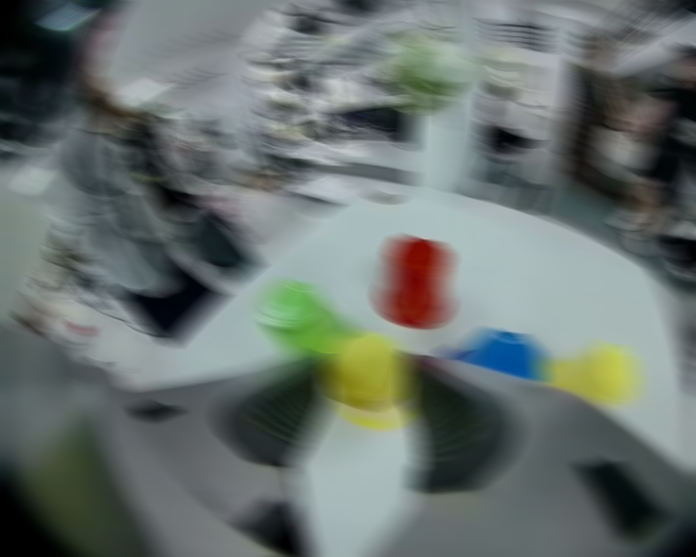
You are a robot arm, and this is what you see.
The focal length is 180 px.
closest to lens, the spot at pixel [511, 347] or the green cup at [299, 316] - the spot at pixel [511, 347]
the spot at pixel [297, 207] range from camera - 231.0 cm
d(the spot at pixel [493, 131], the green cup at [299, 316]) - 327.0 cm
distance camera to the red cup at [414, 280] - 15.5 cm
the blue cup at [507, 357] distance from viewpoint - 8.6 cm
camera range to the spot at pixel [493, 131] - 163.7 cm
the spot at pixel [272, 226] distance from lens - 210.0 cm
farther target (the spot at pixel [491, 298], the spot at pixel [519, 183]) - the spot at pixel [519, 183]
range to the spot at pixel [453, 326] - 18.2 cm
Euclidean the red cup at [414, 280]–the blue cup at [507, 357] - 9.4 cm
